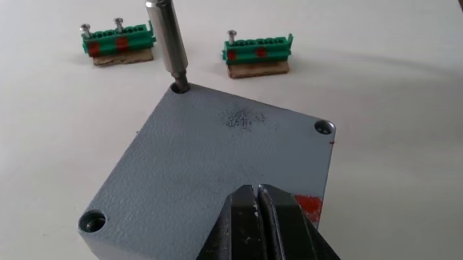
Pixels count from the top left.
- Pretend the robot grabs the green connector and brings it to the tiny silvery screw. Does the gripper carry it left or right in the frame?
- left
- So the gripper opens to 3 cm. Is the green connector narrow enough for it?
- yes
